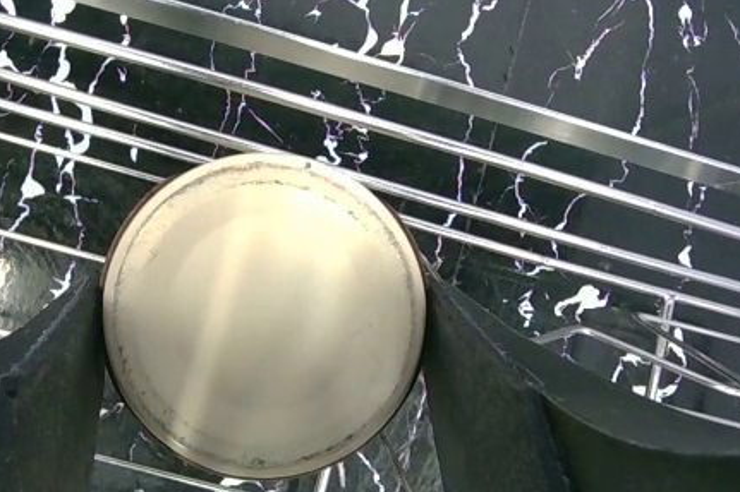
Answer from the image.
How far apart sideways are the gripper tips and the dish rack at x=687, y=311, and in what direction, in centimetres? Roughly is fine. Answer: Estimate: 17 cm to the right.
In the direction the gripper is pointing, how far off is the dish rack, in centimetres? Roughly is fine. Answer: 6 cm.
